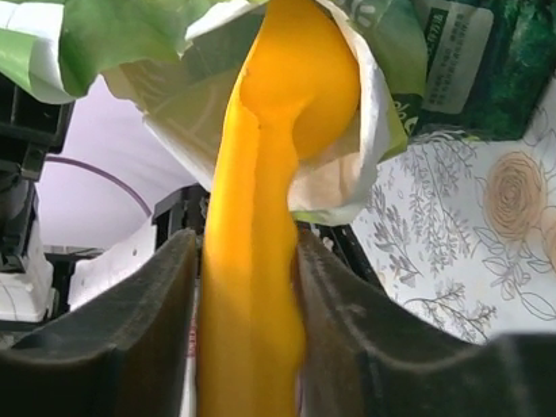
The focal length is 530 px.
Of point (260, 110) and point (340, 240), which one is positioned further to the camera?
point (340, 240)

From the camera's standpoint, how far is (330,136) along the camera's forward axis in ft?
0.604

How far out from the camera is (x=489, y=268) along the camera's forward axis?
255 millimetres

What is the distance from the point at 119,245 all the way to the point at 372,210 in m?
0.256

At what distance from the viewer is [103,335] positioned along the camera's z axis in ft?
0.257

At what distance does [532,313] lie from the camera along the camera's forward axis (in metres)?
0.226

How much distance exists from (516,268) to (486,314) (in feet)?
0.099

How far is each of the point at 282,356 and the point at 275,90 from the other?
0.089 m

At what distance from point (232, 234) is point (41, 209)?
2.323 ft

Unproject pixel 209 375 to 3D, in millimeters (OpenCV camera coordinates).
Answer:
(-14, 34, 109)

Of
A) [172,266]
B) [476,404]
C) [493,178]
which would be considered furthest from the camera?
[493,178]

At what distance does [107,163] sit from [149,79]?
57.5 centimetres

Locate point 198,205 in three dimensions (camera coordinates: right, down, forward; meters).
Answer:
(-0.065, -0.003, 0.426)

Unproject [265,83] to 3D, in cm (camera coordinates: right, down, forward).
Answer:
(-0.4, -4.1, 17.0)

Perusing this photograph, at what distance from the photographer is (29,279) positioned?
0.458 meters

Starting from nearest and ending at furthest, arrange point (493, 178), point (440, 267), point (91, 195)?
point (493, 178)
point (440, 267)
point (91, 195)

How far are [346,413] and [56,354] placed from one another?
41mm

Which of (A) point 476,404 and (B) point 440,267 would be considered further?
(B) point 440,267

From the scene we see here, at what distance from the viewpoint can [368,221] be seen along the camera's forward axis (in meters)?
0.390

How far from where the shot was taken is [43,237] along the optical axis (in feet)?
2.564

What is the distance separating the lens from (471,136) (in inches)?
9.72

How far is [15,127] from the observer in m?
0.247

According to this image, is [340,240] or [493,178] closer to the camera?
[493,178]
